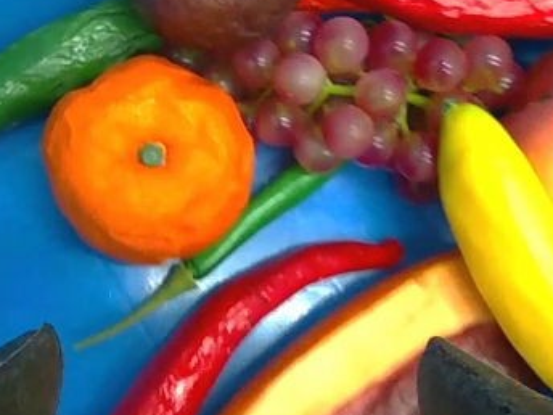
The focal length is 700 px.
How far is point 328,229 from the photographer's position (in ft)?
0.934

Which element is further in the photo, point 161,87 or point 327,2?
point 327,2

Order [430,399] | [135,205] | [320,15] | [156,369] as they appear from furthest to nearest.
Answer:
[320,15]
[156,369]
[135,205]
[430,399]

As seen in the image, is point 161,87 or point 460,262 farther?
point 460,262

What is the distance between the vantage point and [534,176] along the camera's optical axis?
0.797ft

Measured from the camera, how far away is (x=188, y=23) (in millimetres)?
213

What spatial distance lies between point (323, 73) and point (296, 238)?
0.068 m

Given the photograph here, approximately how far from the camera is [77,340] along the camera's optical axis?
26.0 centimetres

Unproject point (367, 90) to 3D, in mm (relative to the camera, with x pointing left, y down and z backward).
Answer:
(-31, -40, -247)

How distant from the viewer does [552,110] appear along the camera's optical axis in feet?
0.827

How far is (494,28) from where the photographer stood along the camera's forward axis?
0.256 meters

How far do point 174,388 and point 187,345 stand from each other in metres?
0.016

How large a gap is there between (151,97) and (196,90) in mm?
15

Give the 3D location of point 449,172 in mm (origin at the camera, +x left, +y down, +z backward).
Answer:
(-60, -12, -247)

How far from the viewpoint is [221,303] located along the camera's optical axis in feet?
0.825

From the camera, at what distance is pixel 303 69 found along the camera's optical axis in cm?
24.5

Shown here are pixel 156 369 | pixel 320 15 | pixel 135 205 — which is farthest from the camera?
pixel 320 15

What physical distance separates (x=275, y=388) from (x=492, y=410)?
151mm

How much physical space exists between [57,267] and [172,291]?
46 mm

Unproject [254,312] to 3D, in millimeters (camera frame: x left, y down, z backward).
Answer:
(8, 38, -251)

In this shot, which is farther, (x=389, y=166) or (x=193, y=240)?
(x=389, y=166)

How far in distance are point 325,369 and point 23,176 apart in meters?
0.135

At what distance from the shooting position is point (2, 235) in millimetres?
259
